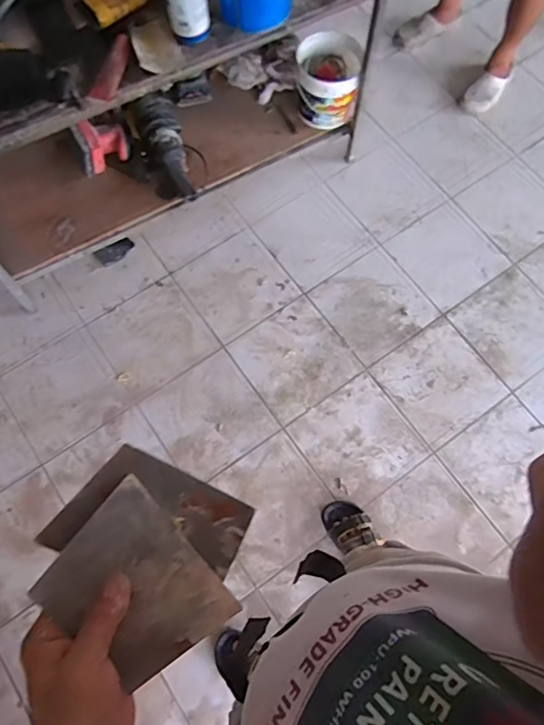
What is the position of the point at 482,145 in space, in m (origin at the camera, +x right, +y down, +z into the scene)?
(0.696, -0.718, 1.722)

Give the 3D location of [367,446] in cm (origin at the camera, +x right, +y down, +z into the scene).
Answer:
(25.8, 22.9, 141.5)

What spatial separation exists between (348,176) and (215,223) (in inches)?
18.22

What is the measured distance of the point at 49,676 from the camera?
1.087 ft

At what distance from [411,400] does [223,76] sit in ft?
3.744

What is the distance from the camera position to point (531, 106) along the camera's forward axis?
5.681ft

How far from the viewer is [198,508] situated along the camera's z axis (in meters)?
0.393

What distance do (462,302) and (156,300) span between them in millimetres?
907

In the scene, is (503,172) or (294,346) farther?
(503,172)

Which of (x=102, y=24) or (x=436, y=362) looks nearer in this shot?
(x=102, y=24)

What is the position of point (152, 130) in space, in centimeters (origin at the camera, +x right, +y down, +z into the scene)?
(-34.2, -66.7, 149.6)

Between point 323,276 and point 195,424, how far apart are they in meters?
0.586

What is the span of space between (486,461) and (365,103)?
1179 millimetres

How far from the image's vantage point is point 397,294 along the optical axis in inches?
61.03

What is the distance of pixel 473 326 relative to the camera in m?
1.521

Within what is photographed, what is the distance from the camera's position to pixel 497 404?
56.50 inches

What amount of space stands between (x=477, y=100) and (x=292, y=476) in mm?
1377

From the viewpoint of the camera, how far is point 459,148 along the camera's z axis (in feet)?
5.647

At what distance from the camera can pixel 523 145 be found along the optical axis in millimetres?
1718

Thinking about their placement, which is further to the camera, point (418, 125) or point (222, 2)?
point (418, 125)

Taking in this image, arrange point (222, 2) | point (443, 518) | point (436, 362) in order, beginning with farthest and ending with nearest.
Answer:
1. point (436, 362)
2. point (443, 518)
3. point (222, 2)

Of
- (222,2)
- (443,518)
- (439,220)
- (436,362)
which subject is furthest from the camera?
(439,220)

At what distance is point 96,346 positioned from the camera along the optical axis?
4.975 ft
